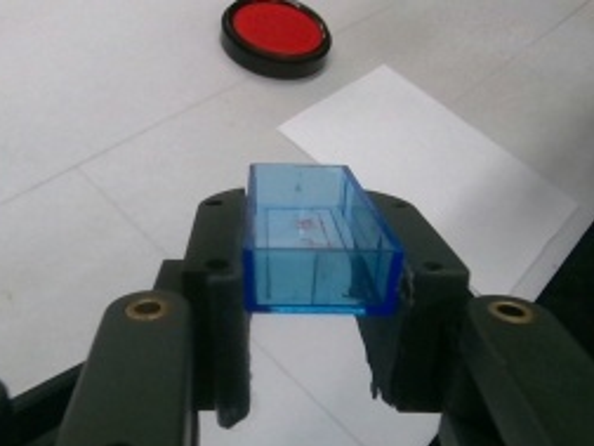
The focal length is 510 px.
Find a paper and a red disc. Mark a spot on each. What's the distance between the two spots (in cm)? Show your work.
Paper: at (378, 128), depth ≈ 30.0 cm
Red disc: at (274, 27), depth ≈ 31.4 cm
Difference across the image ≈ 9.0 cm
Depth difference = 31.4 − 30.0 = 1.4 cm
Total distance = √(difference across the image² + depth difference²) = √(9.0² + 1.4²) = 9.1 cm
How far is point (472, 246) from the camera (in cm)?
26.4
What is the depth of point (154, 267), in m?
0.222
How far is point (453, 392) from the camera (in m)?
0.085
